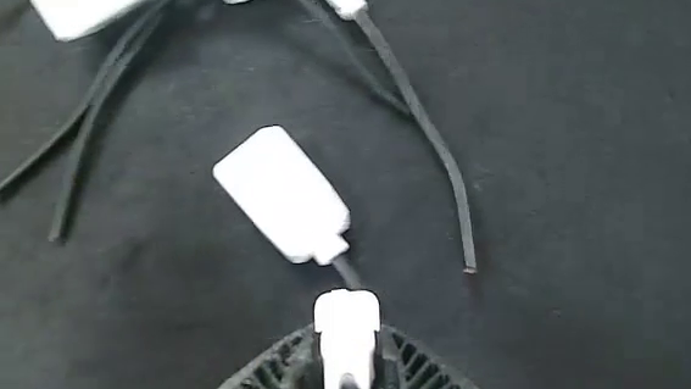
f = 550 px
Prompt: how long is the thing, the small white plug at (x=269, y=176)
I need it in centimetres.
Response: The length of the small white plug at (x=269, y=176) is about 5.7 cm.

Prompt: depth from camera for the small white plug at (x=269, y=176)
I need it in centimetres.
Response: The camera sees the small white plug at (x=269, y=176) at a depth of 21.5 cm.

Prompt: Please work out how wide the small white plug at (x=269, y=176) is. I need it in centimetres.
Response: To fit around the small white plug at (x=269, y=176), the fingers should spread 3.3 cm.

